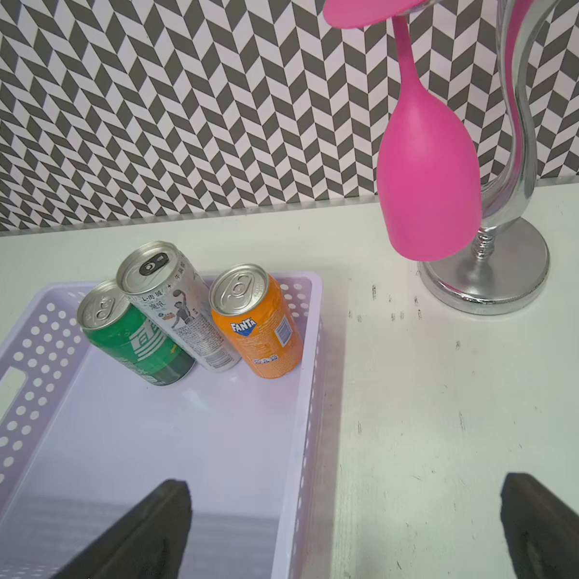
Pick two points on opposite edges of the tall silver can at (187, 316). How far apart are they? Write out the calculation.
True size: about 14.9 cm
Opposite edges: (134, 251), (230, 367)
Size in pixels = sqrt((230 - 134)^2 + (367 - 251)^2) = 151 px
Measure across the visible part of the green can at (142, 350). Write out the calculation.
True size: about 12.2 cm
Opposite edges: (86, 295), (174, 382)
Size in pixels = sqrt((174 - 86)^2 + (382 - 295)^2) = 124 px
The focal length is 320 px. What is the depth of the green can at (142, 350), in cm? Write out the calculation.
Depth = focal length * true size / size in pixels = 320 * 12.2 / 124 = 31.5 cm
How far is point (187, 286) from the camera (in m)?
0.28
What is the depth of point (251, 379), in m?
0.36
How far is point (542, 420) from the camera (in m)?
0.30
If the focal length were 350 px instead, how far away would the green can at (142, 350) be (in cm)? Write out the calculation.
Depth = focal length * true size / size in pixels = 350 * 12.2 / 124 = 34.4 cm
